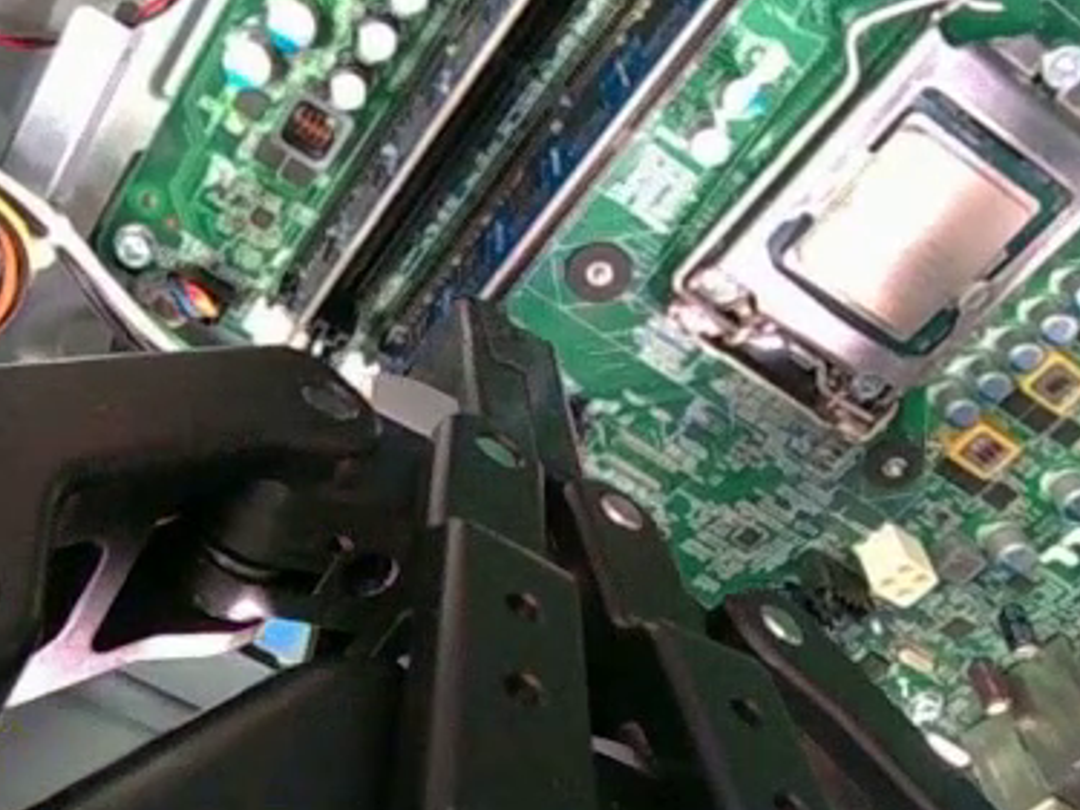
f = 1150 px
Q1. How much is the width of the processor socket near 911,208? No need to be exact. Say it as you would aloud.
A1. three inches

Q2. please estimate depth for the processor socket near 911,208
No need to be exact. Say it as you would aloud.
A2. eight inches

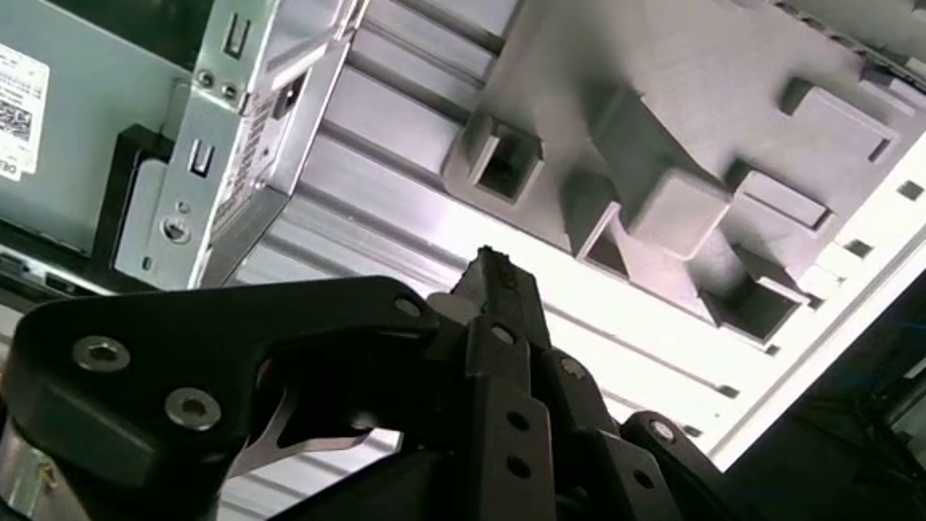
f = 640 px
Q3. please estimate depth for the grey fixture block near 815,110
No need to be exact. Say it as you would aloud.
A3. twelve inches

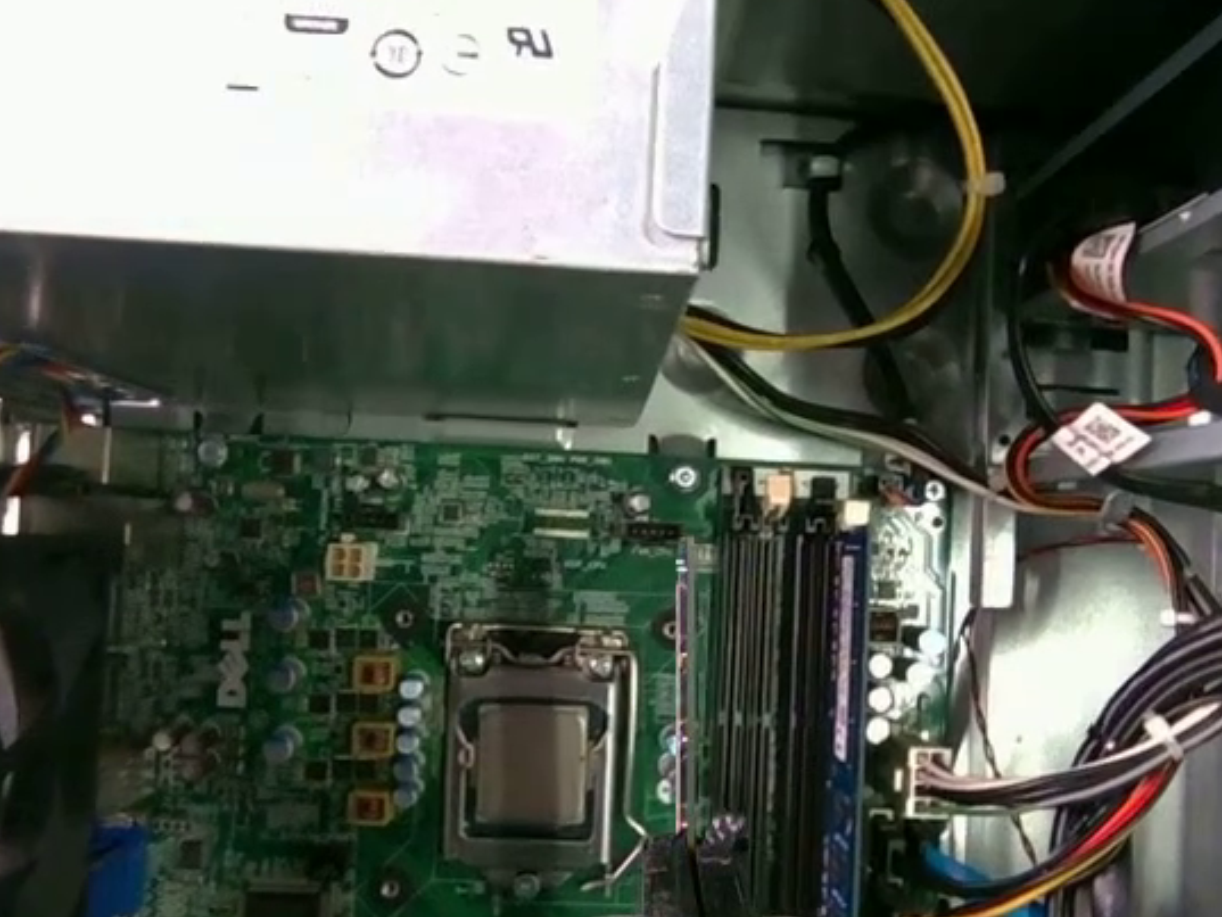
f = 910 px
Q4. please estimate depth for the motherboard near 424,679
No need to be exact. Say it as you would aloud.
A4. ten inches

